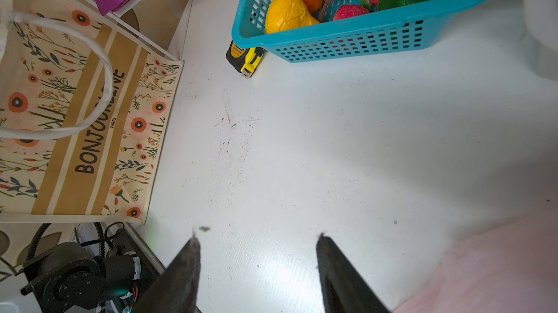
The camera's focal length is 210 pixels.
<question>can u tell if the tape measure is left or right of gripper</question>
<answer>Left</answer>
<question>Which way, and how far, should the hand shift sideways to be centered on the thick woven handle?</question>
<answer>32.6 centimeters to the left</answer>
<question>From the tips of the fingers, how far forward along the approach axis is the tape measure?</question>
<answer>32.5 centimeters</answer>
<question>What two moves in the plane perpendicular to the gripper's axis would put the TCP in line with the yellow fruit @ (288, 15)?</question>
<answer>4.2 centimeters to the right, 8.4 centimeters up</answer>
